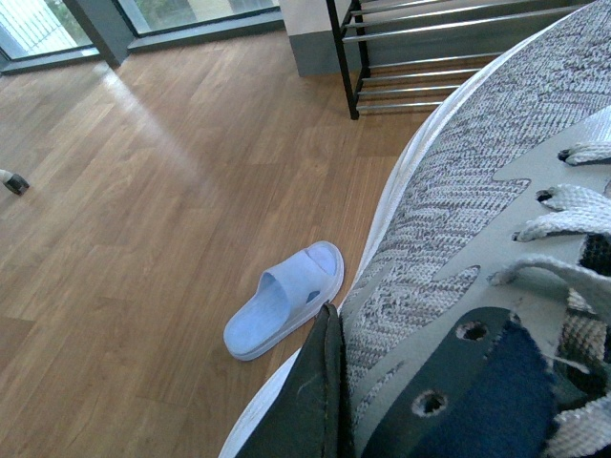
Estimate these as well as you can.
<question>I need the actual distance from the point at (x=547, y=50) to the point at (x=96, y=252), not the on-screen one. Reply in plain English.</question>
<answer>distance from the point at (x=547, y=50) to the point at (x=96, y=252) is roughly 0.936 meters</answer>
<question>What's the camera-distance offset of the point at (x=459, y=92) beyond the point at (x=547, y=50)? Reply in plain English.</question>
<answer>Compared with the point at (x=547, y=50), the point at (x=459, y=92) is farther from the lens by 0.022 meters.</answer>
<question>the point at (x=62, y=374) or the point at (x=96, y=252) nearer to camera
Reply in plain English.</question>
<answer>From the camera's viewpoint, the closer of the point at (x=62, y=374) and the point at (x=96, y=252) is the point at (x=62, y=374).</answer>
<question>What depth does the camera see the point at (x=393, y=343) at? Reply in plain English.</question>
<answer>The image puts the point at (x=393, y=343) at a depth of 0.079 meters.</answer>
<question>how far away is the point at (x=421, y=328) from the camera in this shot
Reply in plain English.</question>
<answer>The z-distance from the camera to the point at (x=421, y=328) is 0.077 meters.</answer>
<question>Can you estimate how far the point at (x=62, y=374) is from the point at (x=459, y=92)? Reply in plain English.</question>
<answer>The straight-line distance between the point at (x=459, y=92) and the point at (x=62, y=374) is 0.795 meters.</answer>
<question>Any idea how far the point at (x=435, y=224) is from the point at (x=393, y=343)? Reply in plain English.</question>
<answer>The direct distance between the point at (x=435, y=224) and the point at (x=393, y=343) works out to 0.033 meters.</answer>
